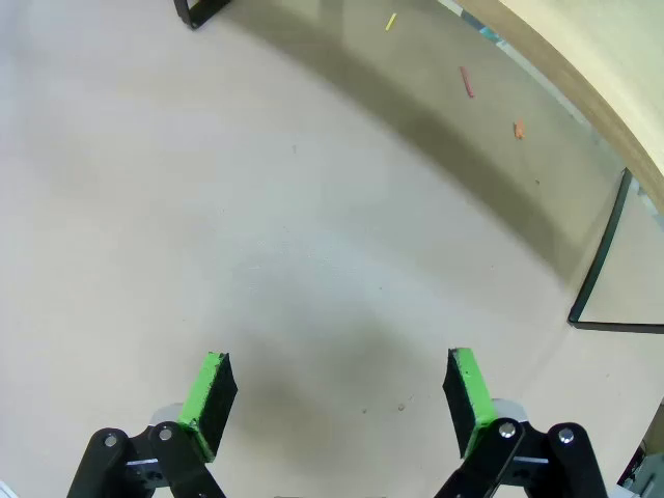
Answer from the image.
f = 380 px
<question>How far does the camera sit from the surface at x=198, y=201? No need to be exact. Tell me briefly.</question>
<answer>It's 24 centimetres away.</answer>
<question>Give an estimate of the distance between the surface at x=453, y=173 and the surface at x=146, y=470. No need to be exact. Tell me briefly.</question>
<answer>Roughly 26 centimetres.</answer>
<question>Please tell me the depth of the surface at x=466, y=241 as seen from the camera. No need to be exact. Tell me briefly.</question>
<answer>Estimated at 26 centimetres.</answer>
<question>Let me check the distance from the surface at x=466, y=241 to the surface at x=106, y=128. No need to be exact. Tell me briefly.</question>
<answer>About 28 centimetres, straight-line.</answer>
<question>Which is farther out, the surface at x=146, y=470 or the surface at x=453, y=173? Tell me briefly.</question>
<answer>I'd go with the surface at x=453, y=173.</answer>
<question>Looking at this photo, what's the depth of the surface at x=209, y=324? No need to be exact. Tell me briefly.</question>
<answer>Looks like 23 centimetres.</answer>
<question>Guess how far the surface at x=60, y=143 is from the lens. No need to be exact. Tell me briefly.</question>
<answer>That's 23 centimetres.</answer>
